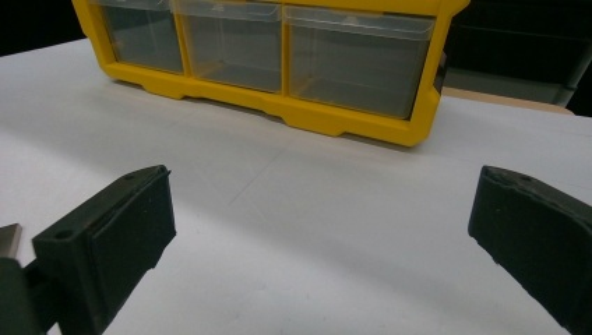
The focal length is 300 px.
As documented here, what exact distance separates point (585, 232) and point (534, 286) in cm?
1.9

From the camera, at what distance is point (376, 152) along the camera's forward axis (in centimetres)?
26.2

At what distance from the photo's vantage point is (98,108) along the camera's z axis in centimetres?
32.5

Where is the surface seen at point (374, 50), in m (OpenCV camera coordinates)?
(0.063, -0.092, 0.236)

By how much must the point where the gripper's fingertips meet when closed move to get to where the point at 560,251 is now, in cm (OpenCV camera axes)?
(4.9, 1.0, -4.7)

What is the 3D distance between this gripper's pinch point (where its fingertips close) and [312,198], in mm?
101

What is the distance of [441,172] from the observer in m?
0.24

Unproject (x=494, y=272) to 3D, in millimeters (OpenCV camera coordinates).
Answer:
(109, 57, 164)

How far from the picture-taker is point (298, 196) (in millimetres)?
215

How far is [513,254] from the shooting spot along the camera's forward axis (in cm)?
7.7

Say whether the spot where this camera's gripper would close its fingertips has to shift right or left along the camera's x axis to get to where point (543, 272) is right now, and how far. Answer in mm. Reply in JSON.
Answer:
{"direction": "right", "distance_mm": 48}

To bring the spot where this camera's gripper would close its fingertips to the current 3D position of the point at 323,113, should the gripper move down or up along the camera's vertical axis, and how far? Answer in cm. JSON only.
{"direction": "up", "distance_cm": 5.7}

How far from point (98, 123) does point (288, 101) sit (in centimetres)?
19.0

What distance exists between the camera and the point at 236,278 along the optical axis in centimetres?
16.0

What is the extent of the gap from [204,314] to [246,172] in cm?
11.5

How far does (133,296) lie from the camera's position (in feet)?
0.49

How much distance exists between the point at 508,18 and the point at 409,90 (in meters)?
1.38

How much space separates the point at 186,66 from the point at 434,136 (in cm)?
26.5

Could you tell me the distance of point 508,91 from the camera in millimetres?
1373

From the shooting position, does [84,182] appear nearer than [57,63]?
Yes

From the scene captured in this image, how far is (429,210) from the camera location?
204 millimetres

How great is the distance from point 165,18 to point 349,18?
193 millimetres

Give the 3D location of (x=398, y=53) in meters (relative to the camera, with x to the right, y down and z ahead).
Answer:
(0.079, -0.087, 0.230)

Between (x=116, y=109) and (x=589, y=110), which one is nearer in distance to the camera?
(x=116, y=109)

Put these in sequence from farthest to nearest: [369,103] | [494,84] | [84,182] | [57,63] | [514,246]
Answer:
[494,84] → [57,63] → [369,103] → [84,182] → [514,246]

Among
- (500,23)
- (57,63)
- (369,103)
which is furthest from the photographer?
(500,23)

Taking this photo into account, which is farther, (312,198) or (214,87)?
(214,87)
